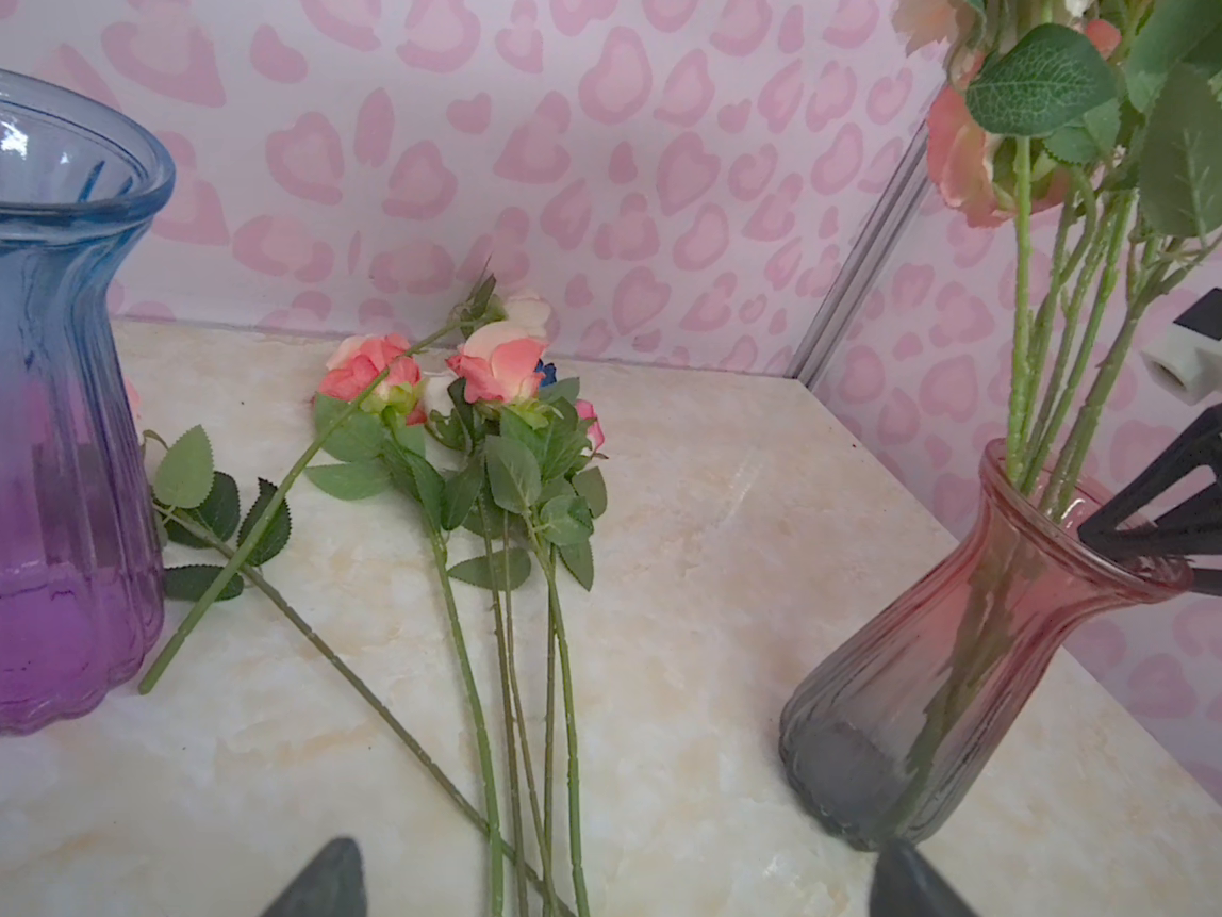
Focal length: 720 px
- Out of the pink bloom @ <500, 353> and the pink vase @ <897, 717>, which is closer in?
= pink vase
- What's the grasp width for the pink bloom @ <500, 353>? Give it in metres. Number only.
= 0.065
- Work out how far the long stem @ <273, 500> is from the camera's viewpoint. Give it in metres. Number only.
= 0.400
